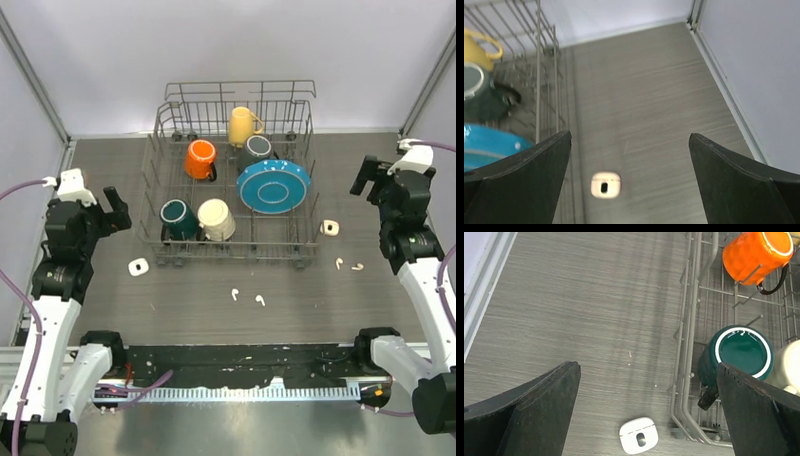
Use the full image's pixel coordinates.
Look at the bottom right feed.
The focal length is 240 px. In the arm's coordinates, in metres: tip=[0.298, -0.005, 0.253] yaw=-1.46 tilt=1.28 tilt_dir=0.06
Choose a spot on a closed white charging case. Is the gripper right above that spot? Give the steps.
Closed white charging case: at (639, 435)
Spot straight below the gripper: (624, 408)
Offset right in the picture: about 0.020 m
Offset up in the picture: about -0.039 m
Picture right, in the arm's axes = (cos(yaw), sin(yaw)) = (cos(-1.46), sin(-1.46)) = (0.111, -0.994)
Picture up, in the arm's axes = (-sin(yaw), cos(yaw)) = (0.994, 0.111)
Move = offset right * picture right + offset up * picture up = 0.020 * (0.111, -0.994) + (-0.039) * (0.994, 0.111) = (-0.037, -0.024) m
Goal = tip + move = (0.298, -0.005) + (-0.037, -0.024) = (0.261, -0.029) m
Distance to move = sqrt((-0.037)^2 + (-0.024)^2) = 0.044 m
Lined up (within 0.02 m)? 0.044 >= 0.02, so no
